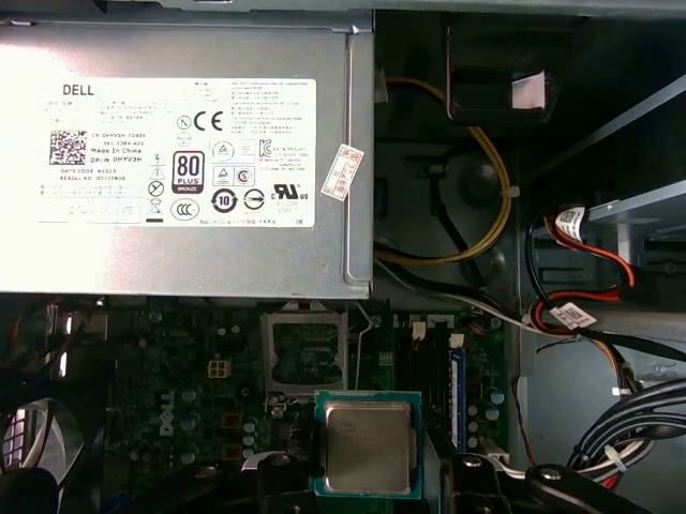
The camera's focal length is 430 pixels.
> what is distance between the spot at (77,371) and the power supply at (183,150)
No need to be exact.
6in
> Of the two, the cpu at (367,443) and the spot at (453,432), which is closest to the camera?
The cpu at (367,443)
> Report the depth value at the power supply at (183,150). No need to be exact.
5in
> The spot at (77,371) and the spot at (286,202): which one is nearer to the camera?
The spot at (286,202)
